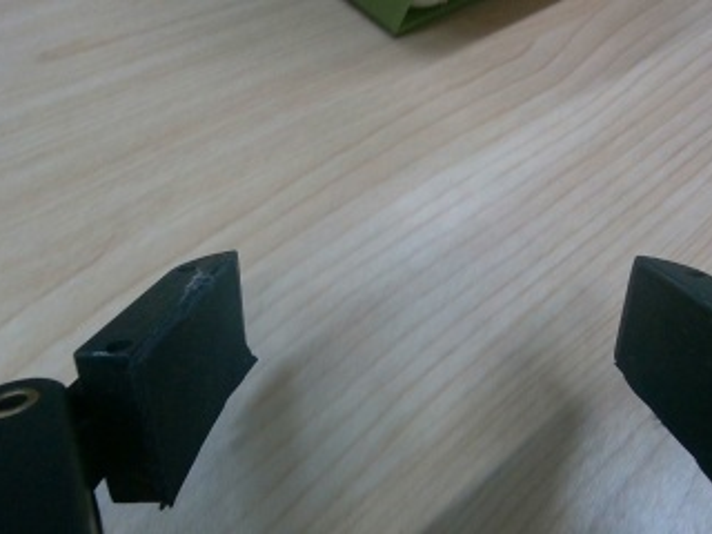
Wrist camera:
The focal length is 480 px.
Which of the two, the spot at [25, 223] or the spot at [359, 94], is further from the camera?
spot at [359, 94]
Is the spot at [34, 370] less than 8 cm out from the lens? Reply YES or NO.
NO
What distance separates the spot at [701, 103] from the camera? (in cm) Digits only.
15.7
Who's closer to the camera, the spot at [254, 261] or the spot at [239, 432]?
spot at [239, 432]
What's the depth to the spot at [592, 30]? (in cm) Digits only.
18.0
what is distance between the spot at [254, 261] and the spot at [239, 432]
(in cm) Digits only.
4.4
